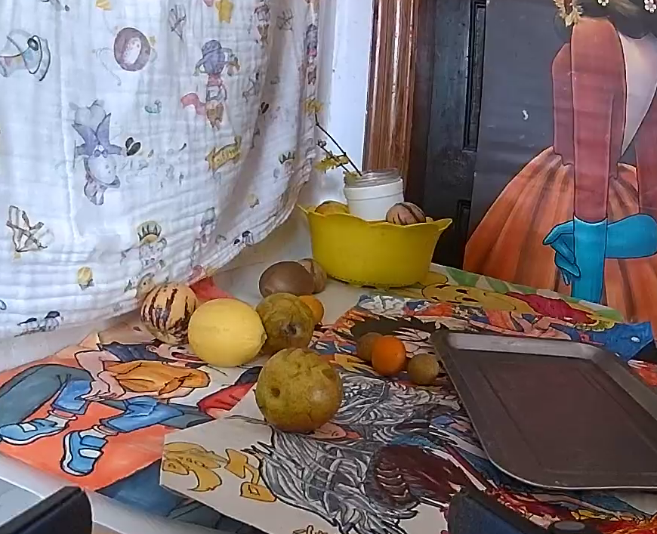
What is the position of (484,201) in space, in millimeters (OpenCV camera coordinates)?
(310, -136, 1088)

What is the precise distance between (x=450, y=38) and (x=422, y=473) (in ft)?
3.218

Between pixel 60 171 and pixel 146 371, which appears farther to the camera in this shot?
pixel 146 371

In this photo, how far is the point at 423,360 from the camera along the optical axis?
0.444 meters

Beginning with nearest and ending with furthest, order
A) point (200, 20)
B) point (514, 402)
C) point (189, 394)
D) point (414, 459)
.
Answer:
point (414, 459) → point (189, 394) → point (514, 402) → point (200, 20)

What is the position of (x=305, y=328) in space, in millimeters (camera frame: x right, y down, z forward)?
(-18, 50, 451)

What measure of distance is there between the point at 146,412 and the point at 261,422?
7.4cm

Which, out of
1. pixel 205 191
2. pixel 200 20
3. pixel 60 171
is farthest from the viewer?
pixel 205 191

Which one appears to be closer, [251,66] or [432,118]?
[251,66]

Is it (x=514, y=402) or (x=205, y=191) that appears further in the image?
(x=205, y=191)

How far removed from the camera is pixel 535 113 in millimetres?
1035

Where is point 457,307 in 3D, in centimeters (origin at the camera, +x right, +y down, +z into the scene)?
(15.6, 4.6, 66.7)

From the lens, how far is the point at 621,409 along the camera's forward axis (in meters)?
0.426

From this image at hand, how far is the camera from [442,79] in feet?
3.511

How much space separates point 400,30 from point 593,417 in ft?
2.256

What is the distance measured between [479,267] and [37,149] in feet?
3.069

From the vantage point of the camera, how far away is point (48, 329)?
1.196 ft

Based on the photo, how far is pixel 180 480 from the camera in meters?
0.232

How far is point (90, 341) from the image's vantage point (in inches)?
16.81

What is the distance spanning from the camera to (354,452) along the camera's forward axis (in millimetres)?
313

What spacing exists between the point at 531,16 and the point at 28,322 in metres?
1.057

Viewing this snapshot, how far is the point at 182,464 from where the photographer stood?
0.250 m

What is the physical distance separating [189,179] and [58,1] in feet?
0.675
